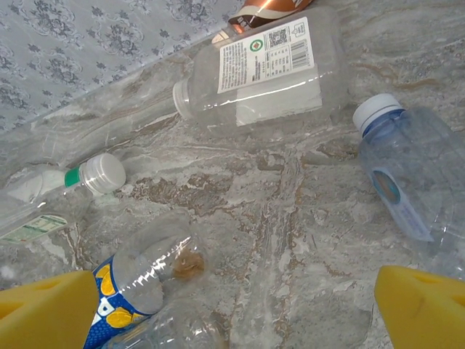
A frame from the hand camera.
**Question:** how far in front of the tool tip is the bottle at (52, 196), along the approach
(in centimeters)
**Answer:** To be level with the bottle at (52, 196), the gripper must still advance 18.5cm.

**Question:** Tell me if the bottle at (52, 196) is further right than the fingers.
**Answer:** No

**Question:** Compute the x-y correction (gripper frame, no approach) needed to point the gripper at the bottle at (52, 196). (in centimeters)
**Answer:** The sideways and vertical offset from the gripper's axis to the bottle at (52, 196) is 18.8cm left and 7.3cm down.

